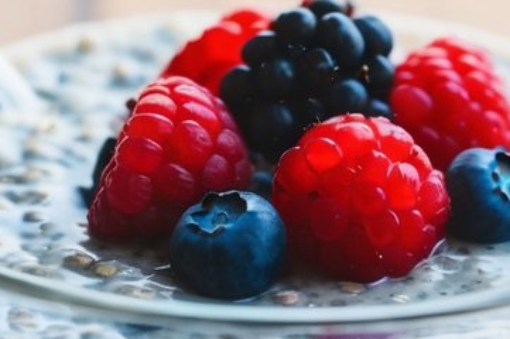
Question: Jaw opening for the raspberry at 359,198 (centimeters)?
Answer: 2.2cm

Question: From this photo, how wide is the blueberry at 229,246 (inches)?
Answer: 0.6in

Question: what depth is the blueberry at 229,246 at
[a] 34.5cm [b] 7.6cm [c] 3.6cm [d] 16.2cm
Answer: [a] 34.5cm

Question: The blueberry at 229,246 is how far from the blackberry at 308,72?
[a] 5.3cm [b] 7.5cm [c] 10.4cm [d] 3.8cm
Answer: [d] 3.8cm

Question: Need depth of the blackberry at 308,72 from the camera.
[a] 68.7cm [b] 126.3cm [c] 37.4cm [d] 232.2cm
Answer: [c] 37.4cm

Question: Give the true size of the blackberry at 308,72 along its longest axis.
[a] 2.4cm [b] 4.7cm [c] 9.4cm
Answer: [a] 2.4cm

